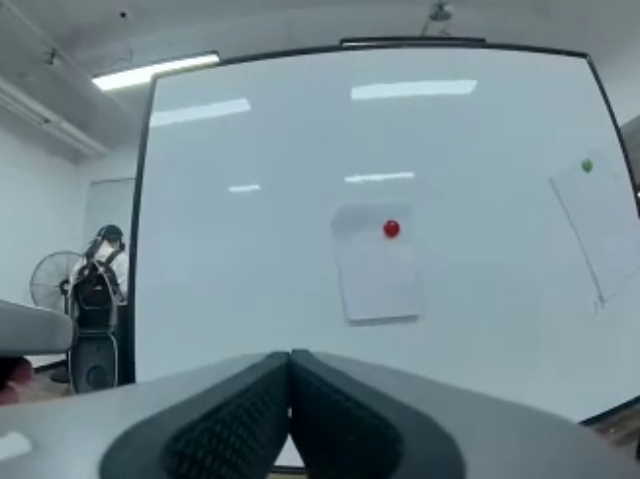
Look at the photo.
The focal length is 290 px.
- 200 millimetres wide hole, the sheet at (378, 266) pass or not
Yes or no?
= Yes
- Estimate the physical length of the sheet at (378, 266) from the picture. (in millimetres) Digits only.
= 209
